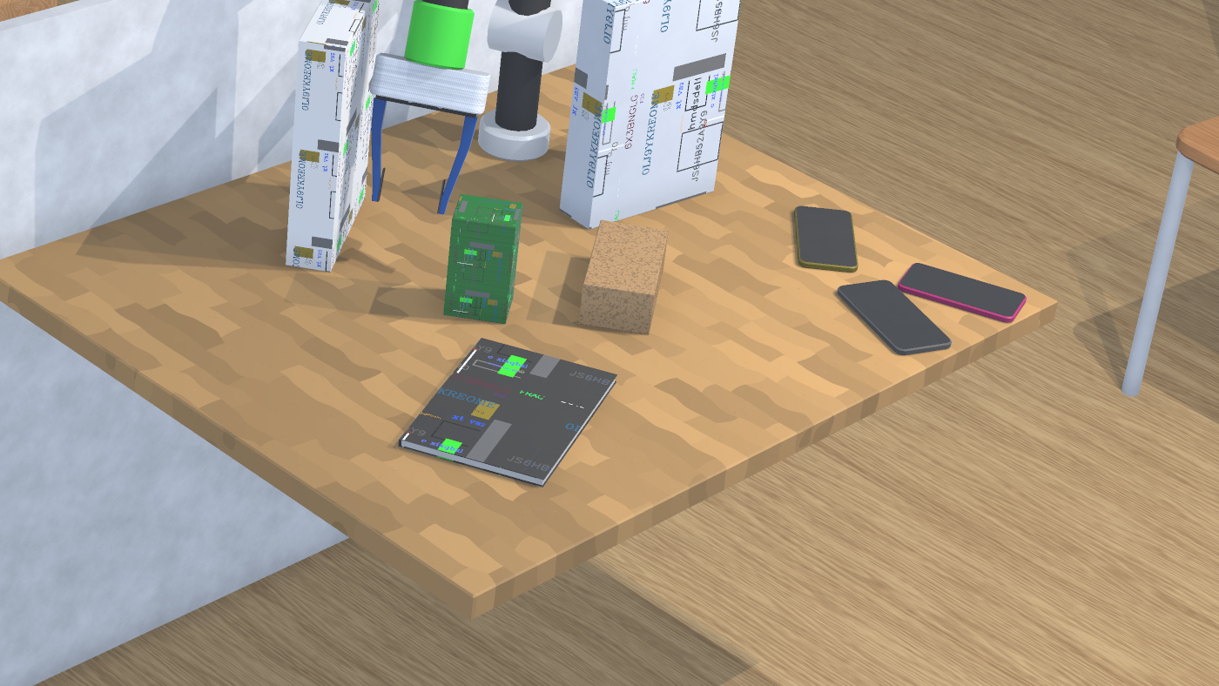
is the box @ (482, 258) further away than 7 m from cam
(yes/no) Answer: No
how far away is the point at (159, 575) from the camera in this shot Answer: Its depth is about 3.63 m.
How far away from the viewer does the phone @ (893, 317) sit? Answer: I'd say 3.25 m.
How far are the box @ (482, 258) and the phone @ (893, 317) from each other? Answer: Roughly 0.50 m in a straight line.
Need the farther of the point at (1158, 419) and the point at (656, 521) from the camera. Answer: Farther: the point at (1158, 419)
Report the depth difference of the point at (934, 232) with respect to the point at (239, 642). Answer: Close to 1.23 m.
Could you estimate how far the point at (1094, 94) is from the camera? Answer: Maybe 5.48 m.
